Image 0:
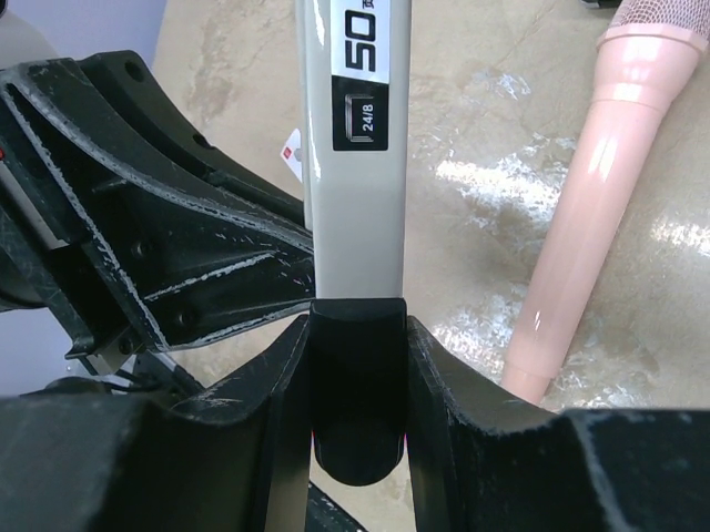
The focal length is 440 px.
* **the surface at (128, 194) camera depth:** 14.1 centimetres.
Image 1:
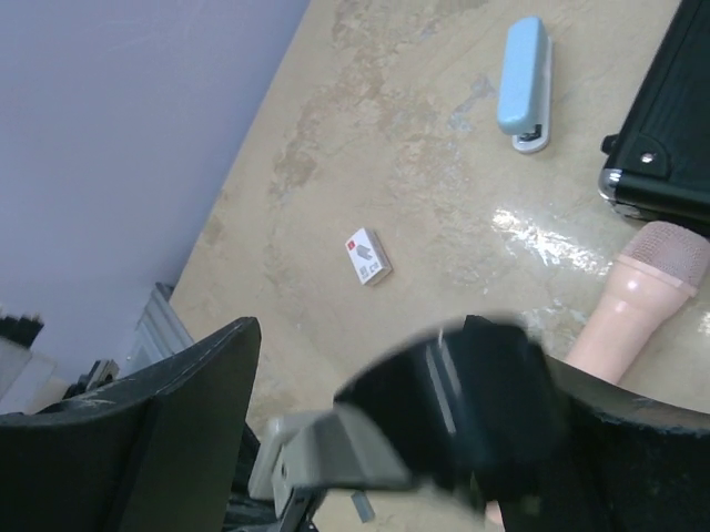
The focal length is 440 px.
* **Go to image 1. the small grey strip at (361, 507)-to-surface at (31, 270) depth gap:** 19.6 centimetres.
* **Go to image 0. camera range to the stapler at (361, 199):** 10.8 centimetres.
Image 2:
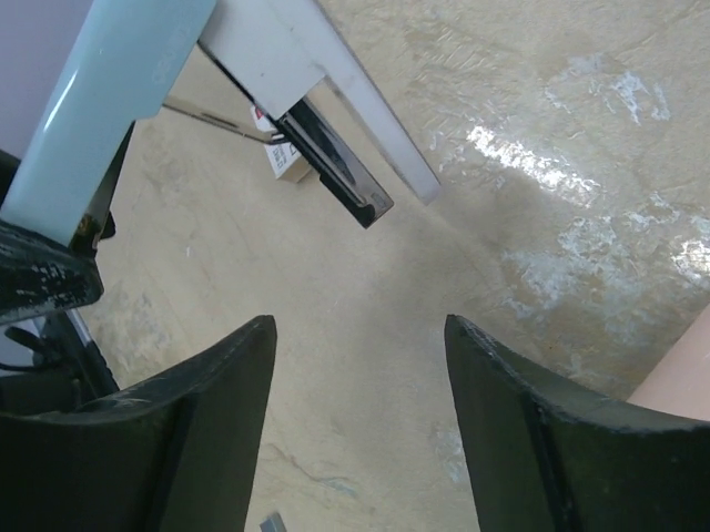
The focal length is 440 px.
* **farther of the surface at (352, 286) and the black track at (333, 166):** The surface at (352, 286).
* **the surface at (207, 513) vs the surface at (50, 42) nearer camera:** The surface at (207, 513).
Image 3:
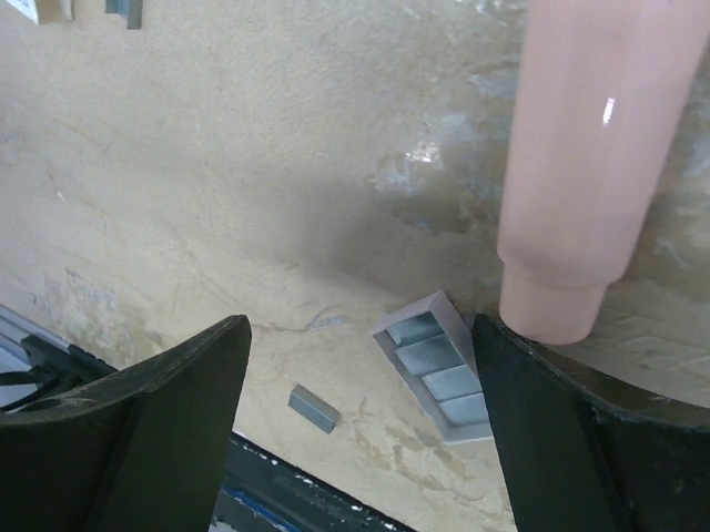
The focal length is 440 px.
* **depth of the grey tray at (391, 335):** 16.0 centimetres.
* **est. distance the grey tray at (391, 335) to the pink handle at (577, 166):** 9.1 centimetres.
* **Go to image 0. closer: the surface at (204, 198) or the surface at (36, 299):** The surface at (204, 198).
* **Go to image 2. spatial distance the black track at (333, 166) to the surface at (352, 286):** 11.3 centimetres.
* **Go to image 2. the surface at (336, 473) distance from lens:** 23.1 centimetres.
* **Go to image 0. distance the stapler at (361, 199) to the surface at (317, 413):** 6.0 centimetres.
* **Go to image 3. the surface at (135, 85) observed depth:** 18.6 centimetres.
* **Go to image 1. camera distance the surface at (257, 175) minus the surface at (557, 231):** 27.6 centimetres.
